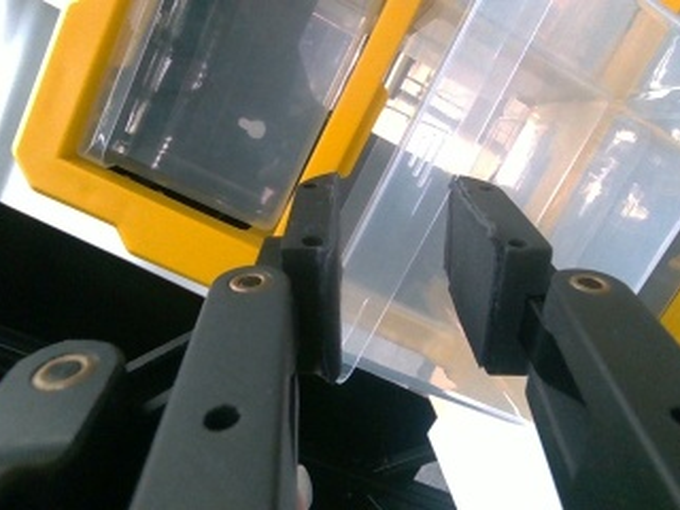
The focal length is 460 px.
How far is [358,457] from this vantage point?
129.1cm

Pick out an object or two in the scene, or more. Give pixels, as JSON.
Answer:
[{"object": "clear drawer", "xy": [551, 168]}]

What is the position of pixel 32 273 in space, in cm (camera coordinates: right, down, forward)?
(-72.0, 4.3, 111.5)

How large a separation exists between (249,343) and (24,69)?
3.619 feet

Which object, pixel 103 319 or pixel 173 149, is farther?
pixel 103 319

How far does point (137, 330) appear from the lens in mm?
1171

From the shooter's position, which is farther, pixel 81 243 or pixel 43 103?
pixel 81 243

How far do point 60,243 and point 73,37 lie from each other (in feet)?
3.58

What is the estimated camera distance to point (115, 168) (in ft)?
0.62

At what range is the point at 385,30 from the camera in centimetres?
17.5

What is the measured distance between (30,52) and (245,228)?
0.97 meters

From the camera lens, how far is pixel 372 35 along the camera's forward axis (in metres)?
0.17

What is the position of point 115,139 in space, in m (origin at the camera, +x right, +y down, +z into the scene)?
(-0.086, -0.044, 0.181)

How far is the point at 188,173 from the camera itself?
192mm

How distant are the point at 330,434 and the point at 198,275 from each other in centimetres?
118.3

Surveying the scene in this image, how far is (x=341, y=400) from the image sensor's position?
1.25 metres

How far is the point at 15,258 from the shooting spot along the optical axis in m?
1.10

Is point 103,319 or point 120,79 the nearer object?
point 120,79
